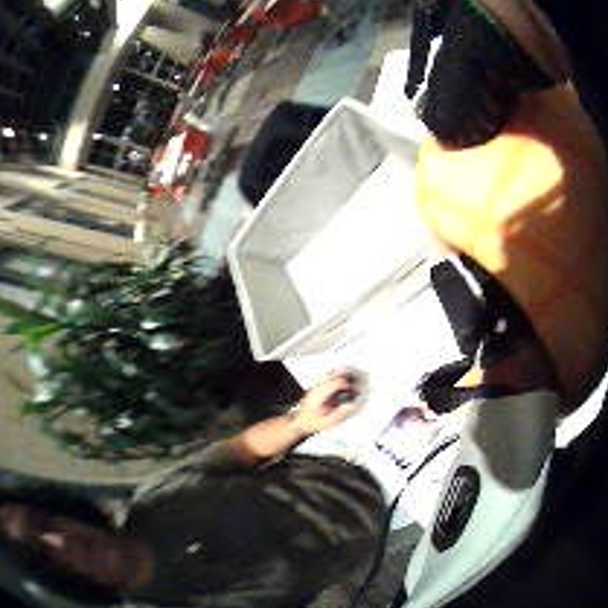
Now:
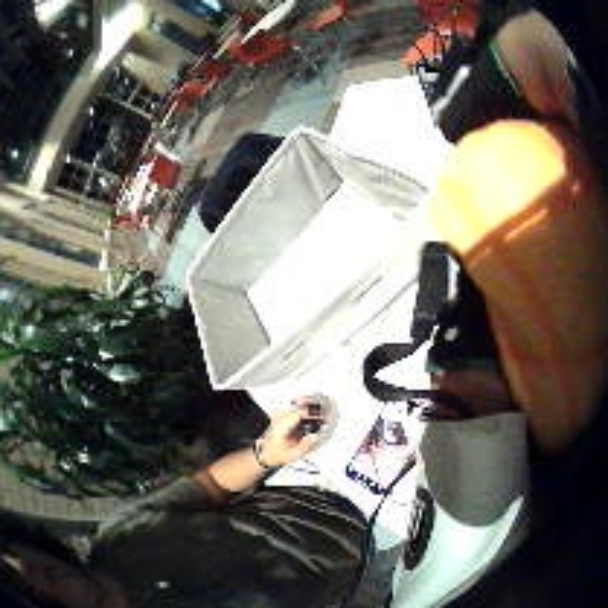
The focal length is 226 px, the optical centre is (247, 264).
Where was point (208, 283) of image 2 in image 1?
[251, 257]
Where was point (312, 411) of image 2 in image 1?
[345, 383]
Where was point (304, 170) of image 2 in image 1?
[347, 145]
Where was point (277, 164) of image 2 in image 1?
[321, 139]
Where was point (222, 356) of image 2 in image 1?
[267, 328]
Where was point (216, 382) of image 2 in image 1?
[262, 354]
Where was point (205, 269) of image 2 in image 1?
[248, 242]
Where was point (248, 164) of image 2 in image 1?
[286, 135]
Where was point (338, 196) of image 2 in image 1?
[380, 173]
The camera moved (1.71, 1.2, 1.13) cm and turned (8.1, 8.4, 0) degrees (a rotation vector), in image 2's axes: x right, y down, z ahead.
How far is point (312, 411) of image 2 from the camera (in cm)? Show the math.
Same point in image 1: (345, 383)
Lens distortion: too large to triangulate
Depth by eye ≈ 26.4 cm
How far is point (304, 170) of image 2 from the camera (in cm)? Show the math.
Same point in image 1: (347, 145)
Lens distortion: too large to triangulate
Depth by eye ≈ 35.4 cm
